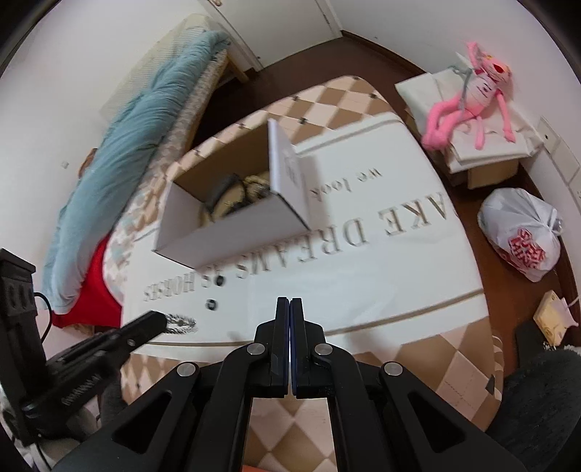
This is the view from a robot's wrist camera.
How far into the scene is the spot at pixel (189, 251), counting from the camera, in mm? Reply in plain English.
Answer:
The spot at pixel (189, 251) sits 246 mm from the camera.
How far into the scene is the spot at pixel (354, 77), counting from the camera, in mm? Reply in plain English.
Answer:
The spot at pixel (354, 77) sits 308 mm from the camera.
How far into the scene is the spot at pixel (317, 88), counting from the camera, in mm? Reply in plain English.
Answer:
The spot at pixel (317, 88) sits 335 mm from the camera.
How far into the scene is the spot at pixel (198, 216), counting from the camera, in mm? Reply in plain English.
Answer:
The spot at pixel (198, 216) sits 328 mm from the camera.
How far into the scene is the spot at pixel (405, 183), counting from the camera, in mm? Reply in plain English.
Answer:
The spot at pixel (405, 183) sits 201 mm from the camera.
